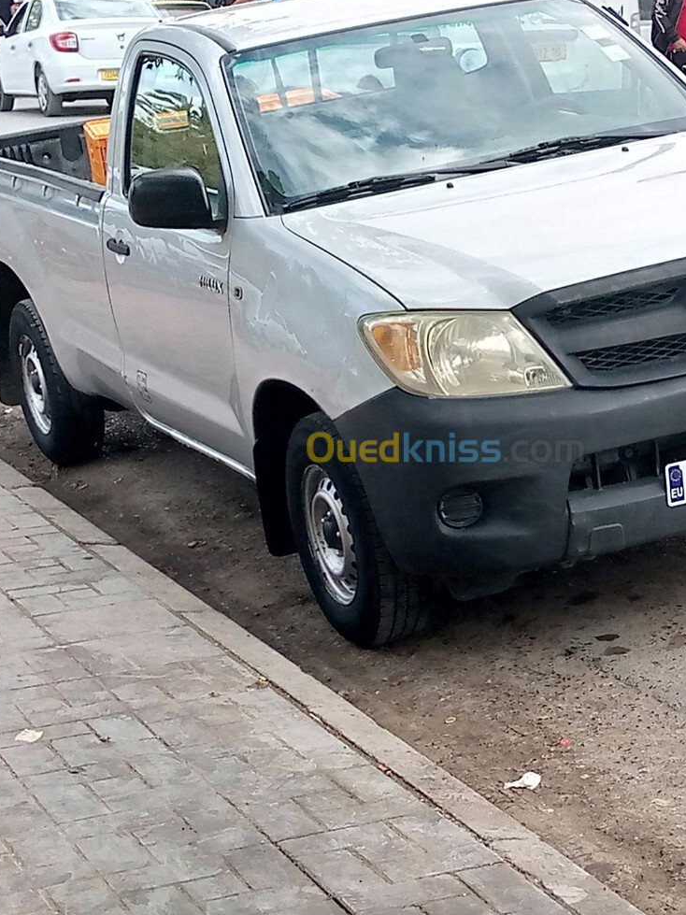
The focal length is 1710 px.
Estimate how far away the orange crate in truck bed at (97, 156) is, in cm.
844.5
